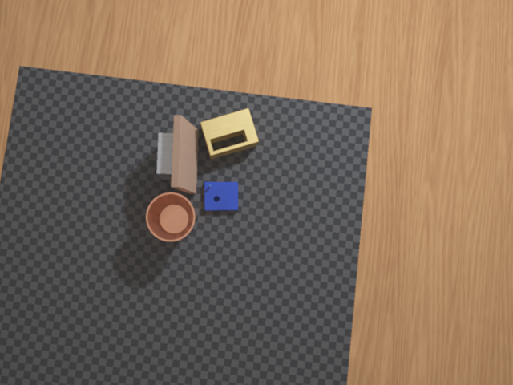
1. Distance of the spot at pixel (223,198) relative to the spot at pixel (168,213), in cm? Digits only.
12
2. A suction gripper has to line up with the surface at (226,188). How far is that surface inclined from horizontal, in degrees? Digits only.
0
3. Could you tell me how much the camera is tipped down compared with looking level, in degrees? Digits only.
82
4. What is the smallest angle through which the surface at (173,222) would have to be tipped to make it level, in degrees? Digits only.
0
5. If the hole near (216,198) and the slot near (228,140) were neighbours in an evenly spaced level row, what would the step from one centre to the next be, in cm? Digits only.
12
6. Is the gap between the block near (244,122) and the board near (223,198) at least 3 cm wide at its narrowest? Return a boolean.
True
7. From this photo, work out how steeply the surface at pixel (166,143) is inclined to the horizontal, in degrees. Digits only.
0
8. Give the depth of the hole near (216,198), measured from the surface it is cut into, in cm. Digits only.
1
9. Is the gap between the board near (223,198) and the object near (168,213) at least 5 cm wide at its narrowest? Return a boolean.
False
